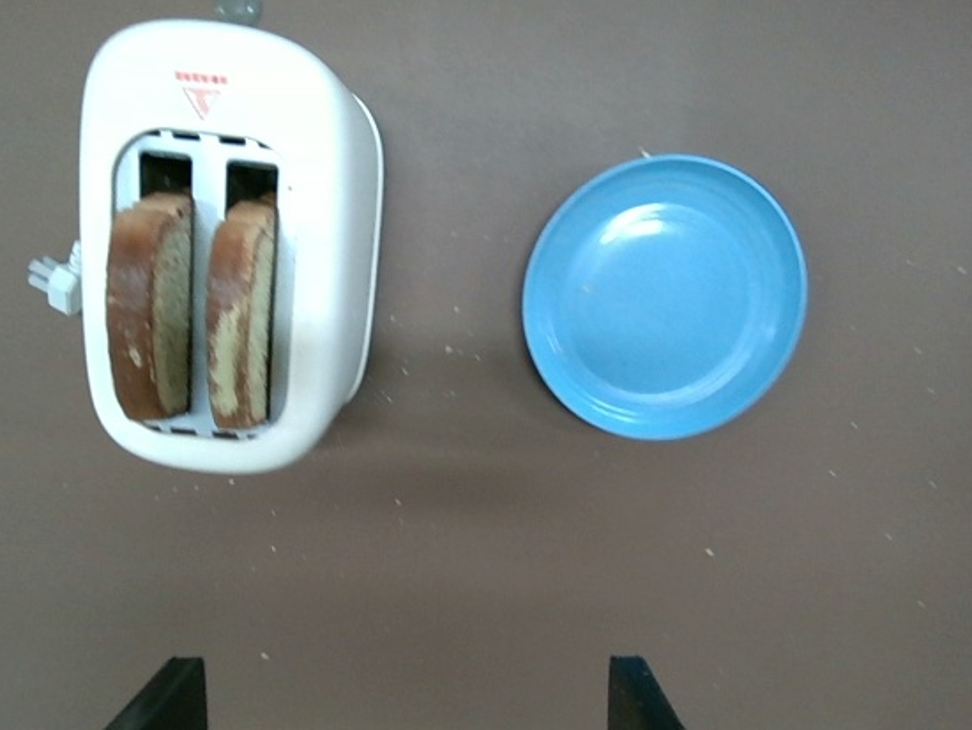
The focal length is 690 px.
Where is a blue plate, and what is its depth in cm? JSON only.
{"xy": [665, 297], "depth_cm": 49.6}
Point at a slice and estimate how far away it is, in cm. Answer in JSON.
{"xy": [151, 241], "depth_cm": 28.8}
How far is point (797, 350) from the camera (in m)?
0.516
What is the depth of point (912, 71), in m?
0.466
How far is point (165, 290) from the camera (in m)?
0.308
